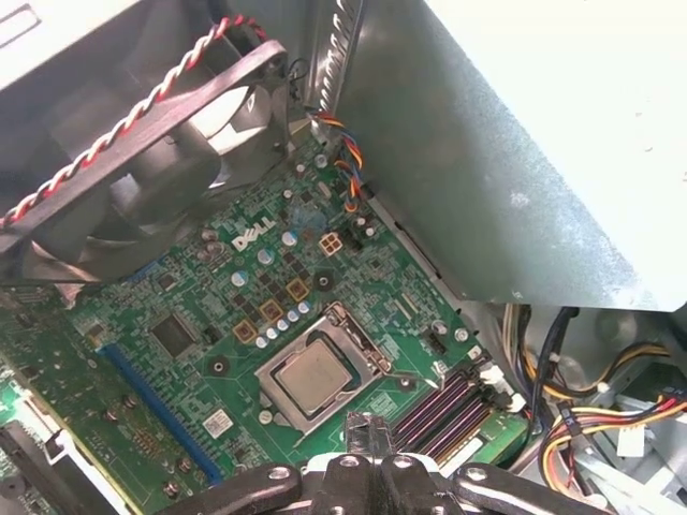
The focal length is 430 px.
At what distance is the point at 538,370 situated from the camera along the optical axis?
0.24 m

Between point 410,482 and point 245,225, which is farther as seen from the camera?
point 245,225

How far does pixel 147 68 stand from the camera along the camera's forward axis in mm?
103

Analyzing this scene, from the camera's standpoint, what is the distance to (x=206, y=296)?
23.8cm

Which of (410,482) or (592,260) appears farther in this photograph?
(592,260)

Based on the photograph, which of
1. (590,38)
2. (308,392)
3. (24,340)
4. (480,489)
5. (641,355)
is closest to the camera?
(480,489)

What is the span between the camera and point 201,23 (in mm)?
110

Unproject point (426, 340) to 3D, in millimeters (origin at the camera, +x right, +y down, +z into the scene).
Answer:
(49, 46, 249)

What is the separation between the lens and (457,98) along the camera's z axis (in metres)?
0.13

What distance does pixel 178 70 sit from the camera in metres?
0.09

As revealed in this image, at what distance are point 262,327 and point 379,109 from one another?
0.437 ft

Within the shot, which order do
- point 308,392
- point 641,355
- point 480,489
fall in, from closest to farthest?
point 480,489, point 308,392, point 641,355

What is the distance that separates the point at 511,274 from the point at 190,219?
0.467ft

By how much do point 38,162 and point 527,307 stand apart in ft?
0.76

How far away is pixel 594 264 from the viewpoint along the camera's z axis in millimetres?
129

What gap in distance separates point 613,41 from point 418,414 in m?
0.20

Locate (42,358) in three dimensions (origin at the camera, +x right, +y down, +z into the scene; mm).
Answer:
(-124, 40, 172)

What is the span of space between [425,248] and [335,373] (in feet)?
0.30

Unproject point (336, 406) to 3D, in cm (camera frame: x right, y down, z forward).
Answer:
(-0.4, 8.0, 23.7)

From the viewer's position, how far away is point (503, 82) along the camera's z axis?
0.11 meters

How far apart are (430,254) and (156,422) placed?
176 mm

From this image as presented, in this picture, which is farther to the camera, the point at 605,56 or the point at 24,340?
the point at 24,340

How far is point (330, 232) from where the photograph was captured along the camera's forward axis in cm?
24.9
